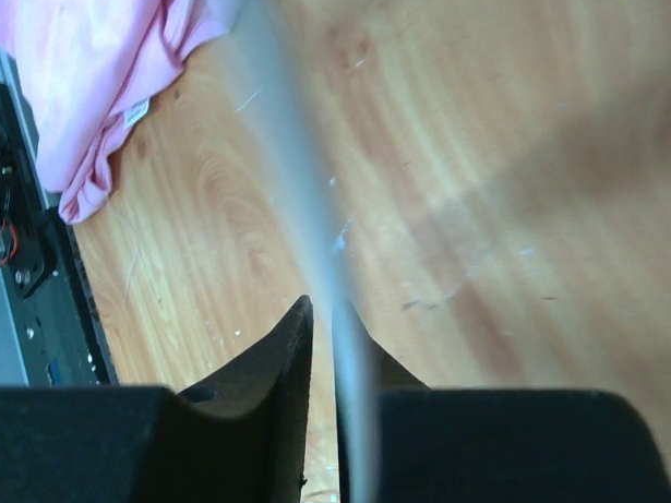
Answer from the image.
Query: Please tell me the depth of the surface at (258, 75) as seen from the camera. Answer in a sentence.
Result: The depth of the surface at (258, 75) is 0.239 metres.
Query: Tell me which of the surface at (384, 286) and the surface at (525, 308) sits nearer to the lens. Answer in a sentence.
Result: Comparing the surface at (384, 286) with the surface at (525, 308), the nearer to the camera is the surface at (525, 308).
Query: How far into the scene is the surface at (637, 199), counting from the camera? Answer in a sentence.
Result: In this image, the depth of the surface at (637, 199) is roughly 0.141 metres.
